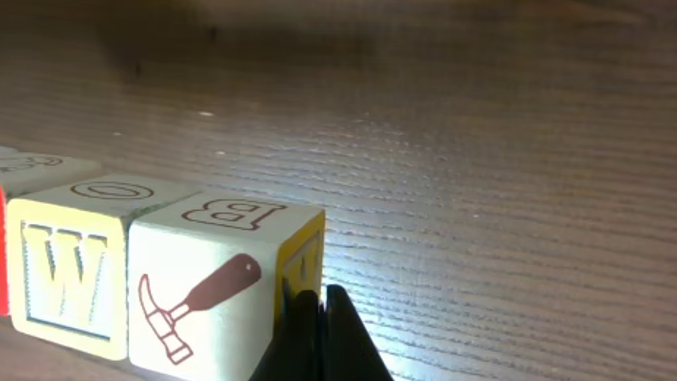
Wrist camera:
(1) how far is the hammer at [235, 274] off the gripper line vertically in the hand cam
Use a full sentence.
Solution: In the eye-in-hand camera, the up/down gap between the gripper's aim and the hammer at [235, 274] is 0.7 inches up.
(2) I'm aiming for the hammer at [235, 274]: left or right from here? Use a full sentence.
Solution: For alignment with the hammer at [235, 274], the direction of travel is left.
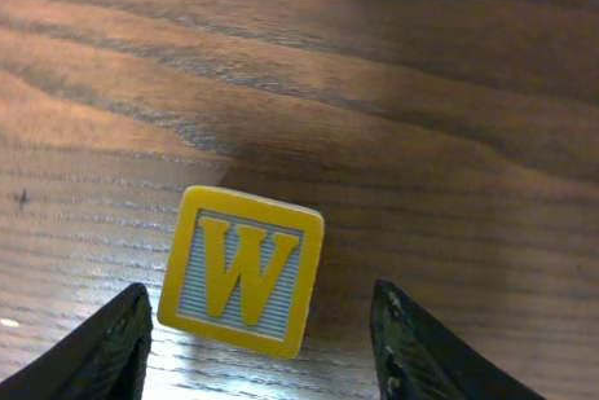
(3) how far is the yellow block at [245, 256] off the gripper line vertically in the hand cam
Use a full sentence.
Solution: In the eye-in-hand camera, the up/down gap between the gripper's aim and the yellow block at [245, 256] is 0.8 inches up.
